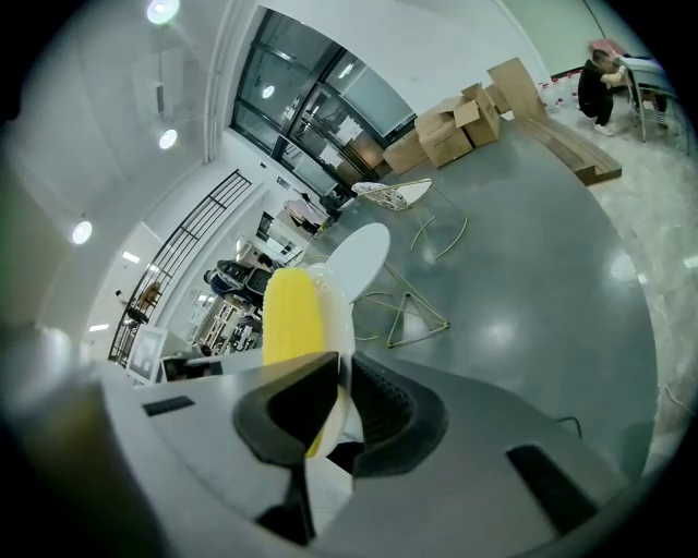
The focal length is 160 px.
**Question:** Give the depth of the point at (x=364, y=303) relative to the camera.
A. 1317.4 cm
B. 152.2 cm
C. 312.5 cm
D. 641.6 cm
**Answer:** B.

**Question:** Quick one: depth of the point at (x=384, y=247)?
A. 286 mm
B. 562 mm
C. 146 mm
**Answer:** B.

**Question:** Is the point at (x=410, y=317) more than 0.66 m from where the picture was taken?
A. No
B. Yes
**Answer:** B.

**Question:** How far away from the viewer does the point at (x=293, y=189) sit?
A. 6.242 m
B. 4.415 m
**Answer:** B.

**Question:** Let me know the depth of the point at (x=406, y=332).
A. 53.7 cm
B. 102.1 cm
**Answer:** B.

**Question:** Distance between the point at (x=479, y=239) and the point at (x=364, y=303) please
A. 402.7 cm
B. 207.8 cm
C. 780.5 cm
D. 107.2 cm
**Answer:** D.

